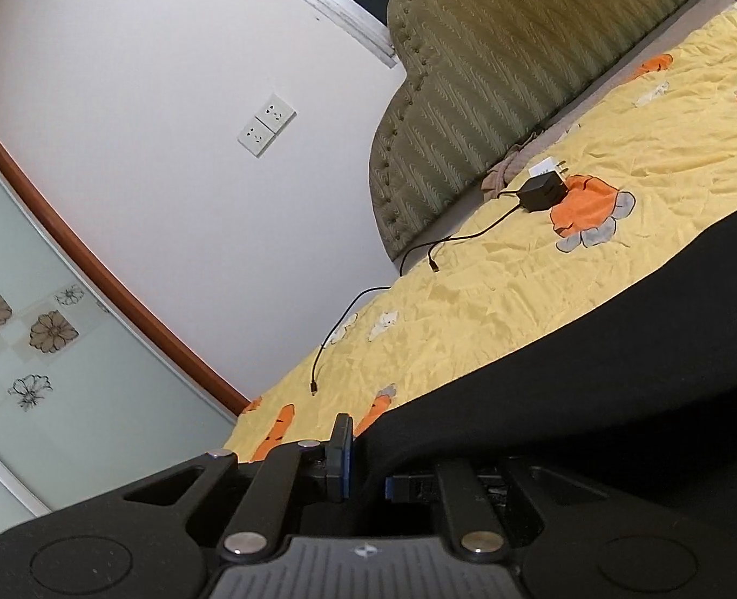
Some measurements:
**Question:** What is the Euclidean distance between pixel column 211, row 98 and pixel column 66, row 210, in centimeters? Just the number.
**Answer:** 60.9

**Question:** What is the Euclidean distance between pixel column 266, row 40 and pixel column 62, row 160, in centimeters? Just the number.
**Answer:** 75.9

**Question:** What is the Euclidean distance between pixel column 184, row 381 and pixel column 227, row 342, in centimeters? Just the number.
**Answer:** 20.1

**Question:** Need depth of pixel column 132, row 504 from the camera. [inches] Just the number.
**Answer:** 2.2

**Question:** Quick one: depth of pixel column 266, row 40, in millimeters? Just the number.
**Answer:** 917

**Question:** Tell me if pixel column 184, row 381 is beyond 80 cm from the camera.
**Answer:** yep

